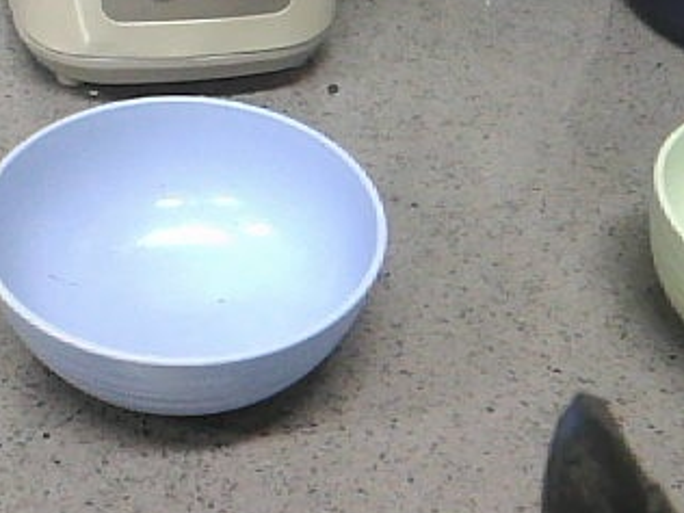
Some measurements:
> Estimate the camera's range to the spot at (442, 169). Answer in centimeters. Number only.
47.0
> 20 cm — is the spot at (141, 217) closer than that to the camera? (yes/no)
No.
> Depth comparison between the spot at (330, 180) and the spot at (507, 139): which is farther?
spot at (507, 139)
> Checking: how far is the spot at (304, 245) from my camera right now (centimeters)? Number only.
38.7
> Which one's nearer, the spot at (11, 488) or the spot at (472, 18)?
spot at (11, 488)
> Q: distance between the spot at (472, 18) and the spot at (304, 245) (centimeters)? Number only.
23.6
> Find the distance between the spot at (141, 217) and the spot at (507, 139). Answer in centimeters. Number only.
18.2
